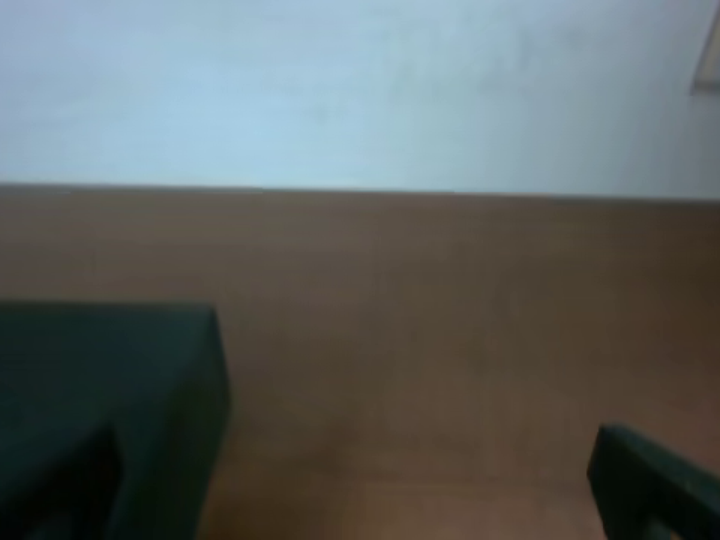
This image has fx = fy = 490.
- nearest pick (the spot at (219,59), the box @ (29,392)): the box @ (29,392)
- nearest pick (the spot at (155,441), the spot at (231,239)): the spot at (155,441)
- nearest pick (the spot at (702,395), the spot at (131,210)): the spot at (702,395)
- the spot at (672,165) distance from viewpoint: 24 inches
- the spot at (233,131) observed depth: 24 inches
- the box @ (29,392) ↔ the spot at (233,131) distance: 18 inches
